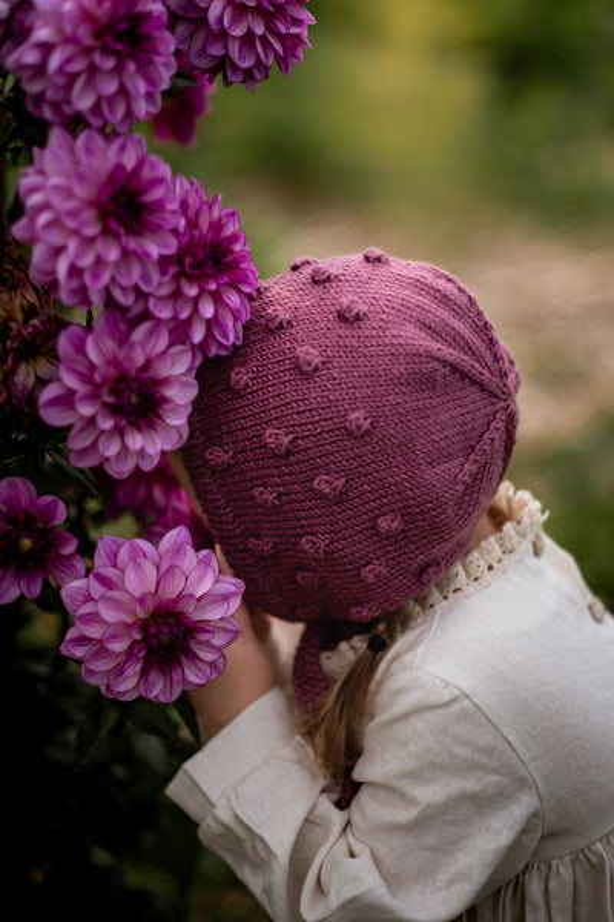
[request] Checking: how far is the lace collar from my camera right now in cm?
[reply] About 81.0 centimeters.
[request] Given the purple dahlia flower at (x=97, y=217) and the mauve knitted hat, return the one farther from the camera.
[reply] The mauve knitted hat is further away.
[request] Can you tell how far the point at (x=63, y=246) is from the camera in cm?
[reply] Depth: 60.5 centimeters.
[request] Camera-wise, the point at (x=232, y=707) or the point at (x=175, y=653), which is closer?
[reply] The point at (x=175, y=653) is in front.
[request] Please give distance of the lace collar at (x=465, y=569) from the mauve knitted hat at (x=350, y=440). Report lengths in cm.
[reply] Estimated: 13.2 centimeters.
